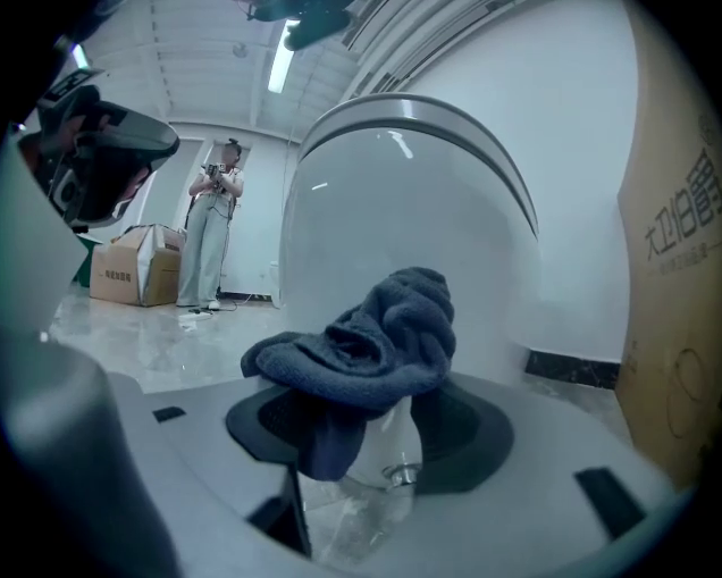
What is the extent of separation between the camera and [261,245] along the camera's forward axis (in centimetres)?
227.3

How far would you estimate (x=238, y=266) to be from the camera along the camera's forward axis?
2131 mm

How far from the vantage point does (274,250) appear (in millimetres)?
2357

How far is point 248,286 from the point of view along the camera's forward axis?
219.9 cm

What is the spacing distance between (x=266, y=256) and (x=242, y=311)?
114.6 cm

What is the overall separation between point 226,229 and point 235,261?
2.721 ft

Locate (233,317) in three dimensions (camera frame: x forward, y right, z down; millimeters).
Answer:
(1167, -989, 222)

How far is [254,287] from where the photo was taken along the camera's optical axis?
88.39 inches

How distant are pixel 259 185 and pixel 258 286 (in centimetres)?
154.0

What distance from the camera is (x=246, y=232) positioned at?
216.3 centimetres

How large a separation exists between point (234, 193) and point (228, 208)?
0.159 meters

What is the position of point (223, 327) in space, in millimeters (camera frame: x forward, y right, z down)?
(893, -844, 238)

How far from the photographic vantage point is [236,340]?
0.753 m

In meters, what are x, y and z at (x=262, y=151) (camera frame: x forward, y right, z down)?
(2.148, -1.624, -2.217)

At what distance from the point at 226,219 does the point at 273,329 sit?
49.48 inches

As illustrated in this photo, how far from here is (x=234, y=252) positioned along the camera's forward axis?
209.4 centimetres

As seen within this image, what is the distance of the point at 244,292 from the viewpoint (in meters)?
2.176

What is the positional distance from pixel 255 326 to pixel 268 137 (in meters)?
3.129
